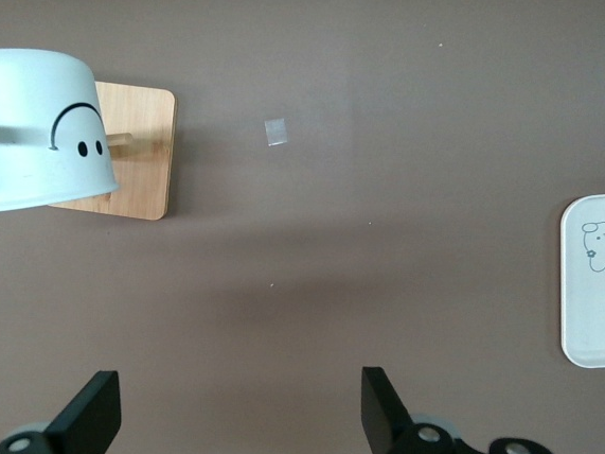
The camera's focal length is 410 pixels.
If only the left half of the picture were kept, would the mug be cropped out?
1: no
2: yes
1
If a hook dragged the mug horizontally until it lined up with the picture's centre, would it move left or right?
1: right
2: left
1
